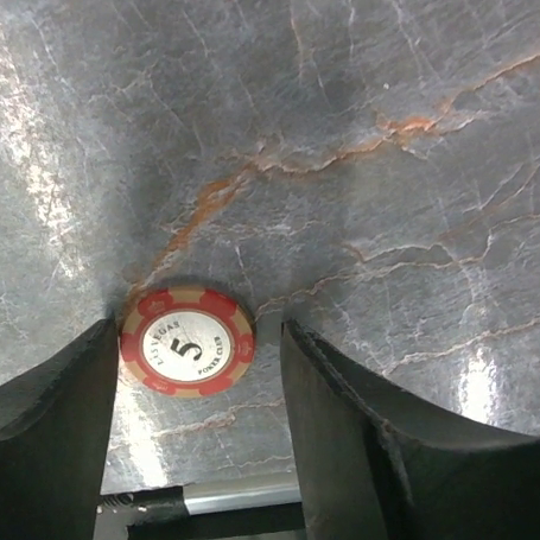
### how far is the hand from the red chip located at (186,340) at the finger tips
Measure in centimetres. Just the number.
0.5

